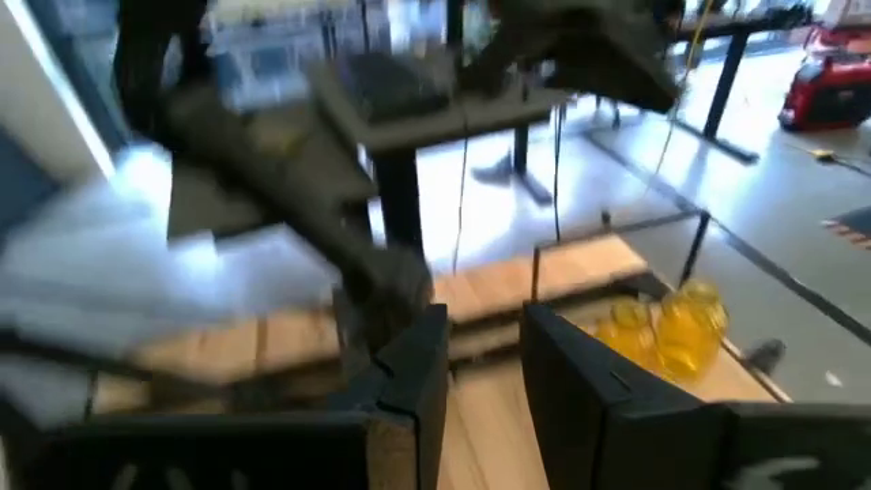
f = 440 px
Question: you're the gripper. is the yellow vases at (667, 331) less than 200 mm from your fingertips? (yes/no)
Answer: No

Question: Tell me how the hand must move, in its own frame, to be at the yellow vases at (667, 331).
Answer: Right 218 mm / down 186 mm / forward 295 mm

